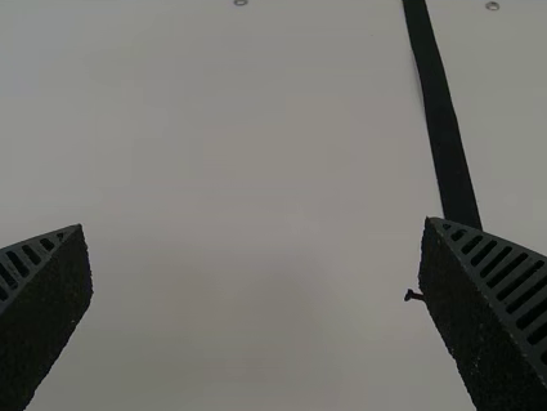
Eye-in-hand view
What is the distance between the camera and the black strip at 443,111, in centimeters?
Close to 41.6 cm.
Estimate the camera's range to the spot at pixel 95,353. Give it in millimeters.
The camera is 286 mm from the spot at pixel 95,353.
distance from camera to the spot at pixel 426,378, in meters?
That's 0.270 m.
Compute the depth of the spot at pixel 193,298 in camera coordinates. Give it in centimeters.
The camera is 30.8 cm from the spot at pixel 193,298.
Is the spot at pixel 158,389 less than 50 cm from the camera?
Yes.
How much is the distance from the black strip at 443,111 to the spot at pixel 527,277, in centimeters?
Straight line: 35.0 cm.
